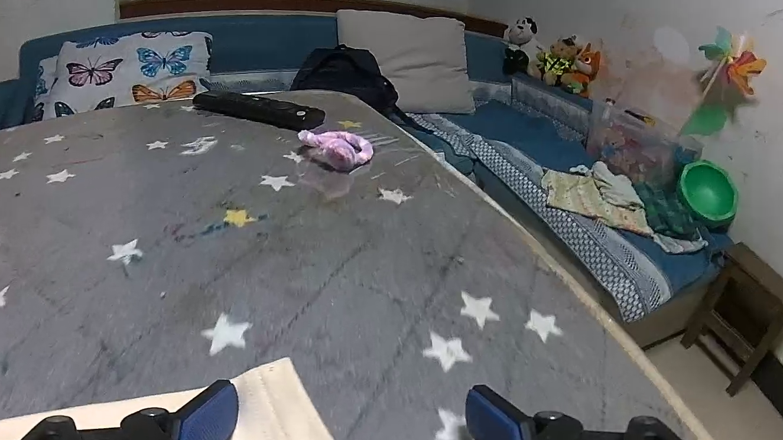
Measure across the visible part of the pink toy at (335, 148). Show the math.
Real size ≈ 6.4 cm
Endpoints: (298, 136), (369, 160)
Apparent size = √((369 − 298)² + (160 − 136)²) = 75 px
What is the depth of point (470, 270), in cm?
25.5
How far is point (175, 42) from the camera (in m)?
1.32
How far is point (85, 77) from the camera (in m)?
1.17
